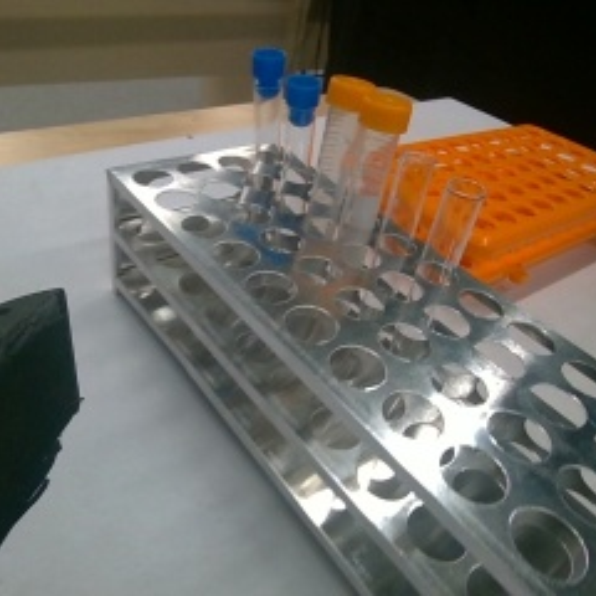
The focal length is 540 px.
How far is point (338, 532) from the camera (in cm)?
18.8
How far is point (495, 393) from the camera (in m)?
0.173
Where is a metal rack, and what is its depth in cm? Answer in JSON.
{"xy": [406, 401], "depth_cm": 16.3}
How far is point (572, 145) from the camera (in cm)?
47.0
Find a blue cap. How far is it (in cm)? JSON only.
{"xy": [304, 93], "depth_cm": 23.9}
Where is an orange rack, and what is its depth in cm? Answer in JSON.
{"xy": [562, 189], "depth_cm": 38.7}
